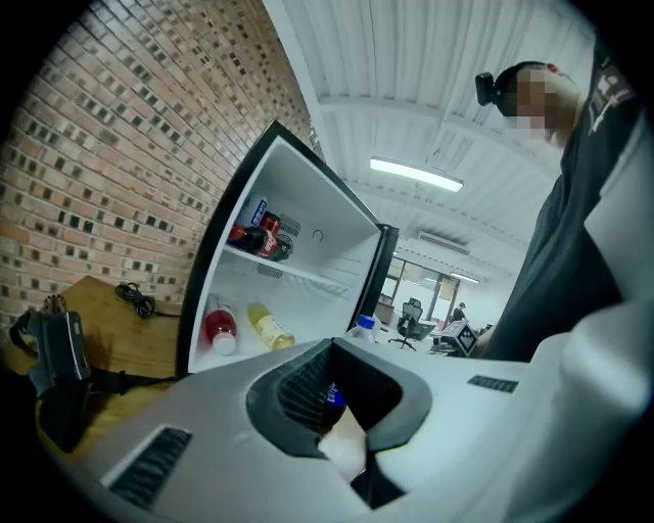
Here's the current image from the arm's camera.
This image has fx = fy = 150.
<question>Looking from the camera, how much further away is pixel (375, 202) than pixel (298, 240)? Measure in meters.</question>
<answer>I'd say 2.72m.</answer>
<question>For this image, determine the depth of pixel (405, 330). Measure in meters.</question>
<answer>3.12m from the camera.</answer>
<question>Could you estimate how far pixel (427, 175) is from the camera? Measure in meters.</question>
<answer>Its depth is about 1.55m.</answer>
<question>What is the distance between pixel (405, 330) and pixel (427, 175), measured point to point? Measure in meters.</question>
<answer>They're about 3.12m apart.</answer>
